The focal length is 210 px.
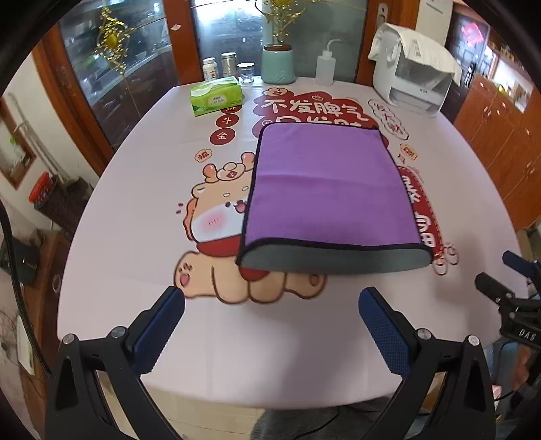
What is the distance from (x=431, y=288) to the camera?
0.247m

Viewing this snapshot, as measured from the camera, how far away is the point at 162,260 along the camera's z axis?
28.0 cm

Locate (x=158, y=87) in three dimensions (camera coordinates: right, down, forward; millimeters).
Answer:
(-1010, -1292, 1362)

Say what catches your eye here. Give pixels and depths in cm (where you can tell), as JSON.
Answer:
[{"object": "white appliance", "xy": [413, 74]}, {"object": "squeeze bottle", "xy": [325, 68], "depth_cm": 51.4}, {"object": "green tissue box", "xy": [216, 95], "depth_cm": 43.6}, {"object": "teal canister", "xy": [278, 64], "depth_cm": 49.4}, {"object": "purple towel", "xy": [325, 190], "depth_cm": 33.2}, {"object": "table", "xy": [135, 190], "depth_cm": 35.2}]

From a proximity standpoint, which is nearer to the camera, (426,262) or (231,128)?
(426,262)

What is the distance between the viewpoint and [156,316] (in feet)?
0.259

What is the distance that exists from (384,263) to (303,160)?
22.6 centimetres

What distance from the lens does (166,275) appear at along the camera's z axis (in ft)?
0.885

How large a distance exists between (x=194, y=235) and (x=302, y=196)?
17.8 cm

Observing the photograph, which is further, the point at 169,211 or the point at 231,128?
the point at 231,128

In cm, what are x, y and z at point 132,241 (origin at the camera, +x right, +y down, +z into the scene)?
(-23.1, 2.0, 29.6)

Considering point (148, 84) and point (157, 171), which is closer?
point (157, 171)

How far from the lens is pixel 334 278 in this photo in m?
0.265

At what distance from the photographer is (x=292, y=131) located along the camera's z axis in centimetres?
41.3

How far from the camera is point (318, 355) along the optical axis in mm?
218

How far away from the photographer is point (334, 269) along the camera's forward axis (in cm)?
26.3

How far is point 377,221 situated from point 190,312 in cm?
30.9

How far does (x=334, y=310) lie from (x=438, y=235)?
25.2cm
